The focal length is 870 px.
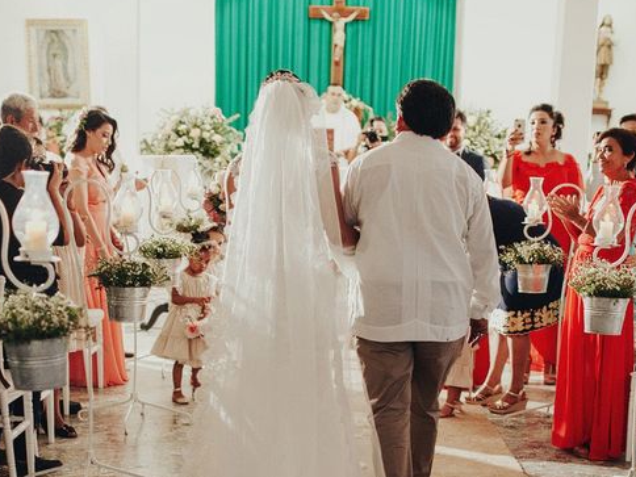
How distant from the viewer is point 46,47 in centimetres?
969

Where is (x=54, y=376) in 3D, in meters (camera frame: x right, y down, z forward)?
(-0.90, 0.47, 3.03)

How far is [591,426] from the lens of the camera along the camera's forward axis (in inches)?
185

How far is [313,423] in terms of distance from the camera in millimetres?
3175

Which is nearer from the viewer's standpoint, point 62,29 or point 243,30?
point 62,29

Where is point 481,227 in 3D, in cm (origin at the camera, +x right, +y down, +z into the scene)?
(68, -4, 362)

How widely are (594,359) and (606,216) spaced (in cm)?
91

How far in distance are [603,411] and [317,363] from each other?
2.15 meters

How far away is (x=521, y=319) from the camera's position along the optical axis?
525 centimetres

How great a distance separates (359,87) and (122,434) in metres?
8.05

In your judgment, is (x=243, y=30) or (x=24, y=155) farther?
(x=243, y=30)

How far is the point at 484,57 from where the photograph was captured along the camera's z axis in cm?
1179

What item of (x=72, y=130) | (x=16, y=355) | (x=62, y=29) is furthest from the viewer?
(x=62, y=29)

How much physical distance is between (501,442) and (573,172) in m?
2.09

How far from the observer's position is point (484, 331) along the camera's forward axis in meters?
3.83

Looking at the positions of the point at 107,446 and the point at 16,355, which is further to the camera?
the point at 107,446

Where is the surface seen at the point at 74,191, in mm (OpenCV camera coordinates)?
(-1432, -278, 5182)

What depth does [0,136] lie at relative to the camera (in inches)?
153

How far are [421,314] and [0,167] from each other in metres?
1.98

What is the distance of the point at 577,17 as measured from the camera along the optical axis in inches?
340

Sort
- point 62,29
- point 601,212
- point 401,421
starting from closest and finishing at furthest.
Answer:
point 401,421
point 601,212
point 62,29

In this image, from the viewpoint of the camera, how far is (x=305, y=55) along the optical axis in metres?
12.1

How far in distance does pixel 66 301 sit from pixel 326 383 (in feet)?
3.20
